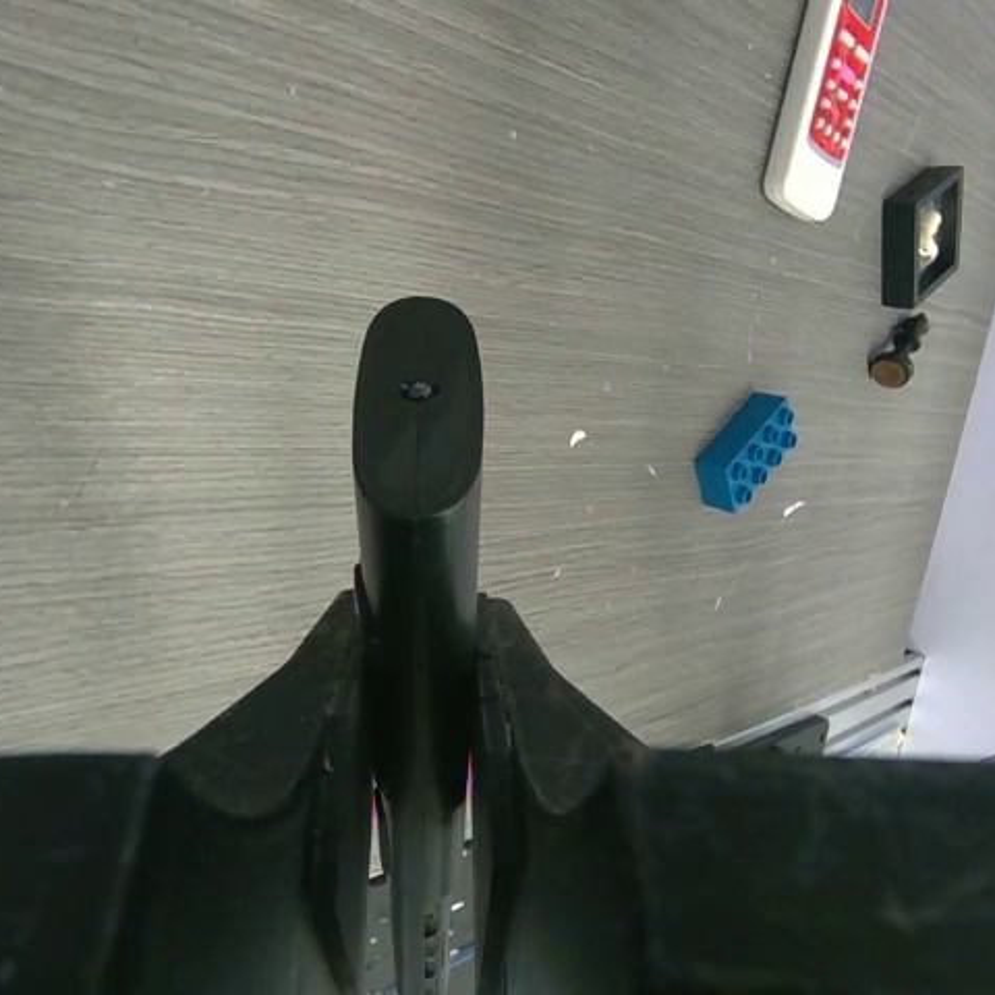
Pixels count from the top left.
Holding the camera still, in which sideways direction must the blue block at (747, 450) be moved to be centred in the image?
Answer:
left
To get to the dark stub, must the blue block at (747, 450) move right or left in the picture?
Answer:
right
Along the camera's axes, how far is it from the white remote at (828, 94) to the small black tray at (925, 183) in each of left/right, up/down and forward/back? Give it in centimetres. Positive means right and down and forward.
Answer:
(+11, +0, +11)
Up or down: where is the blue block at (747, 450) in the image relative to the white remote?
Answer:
down
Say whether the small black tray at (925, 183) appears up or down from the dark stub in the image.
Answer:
up
